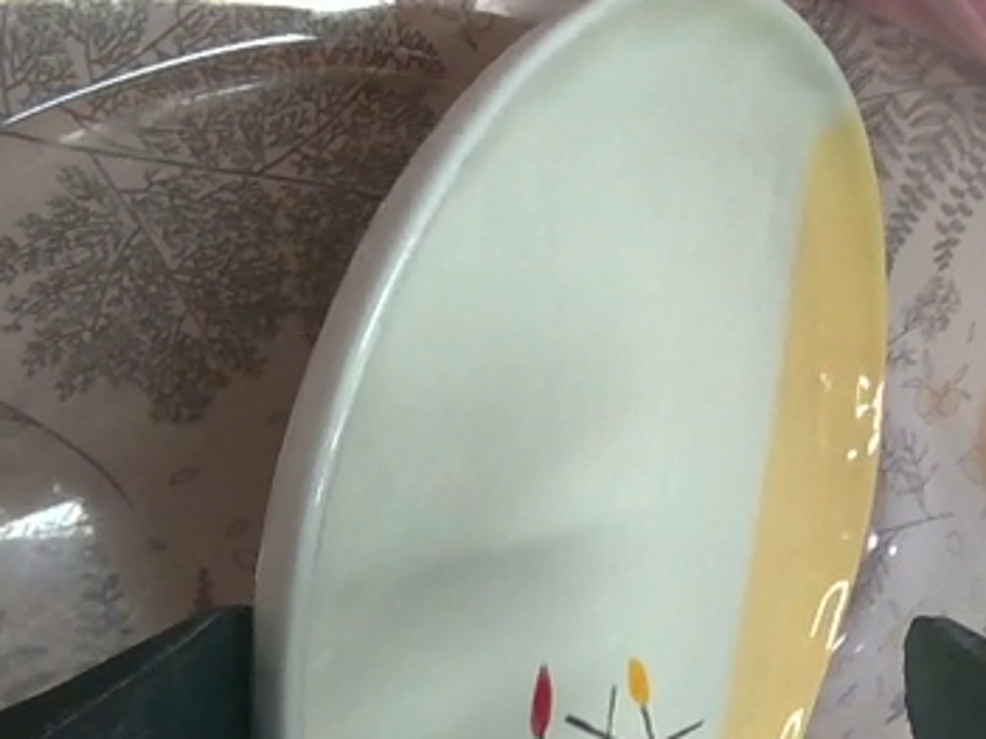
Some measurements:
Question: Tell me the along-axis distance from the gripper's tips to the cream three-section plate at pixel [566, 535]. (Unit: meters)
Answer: 0.042

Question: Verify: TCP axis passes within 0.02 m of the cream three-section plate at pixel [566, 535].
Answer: no

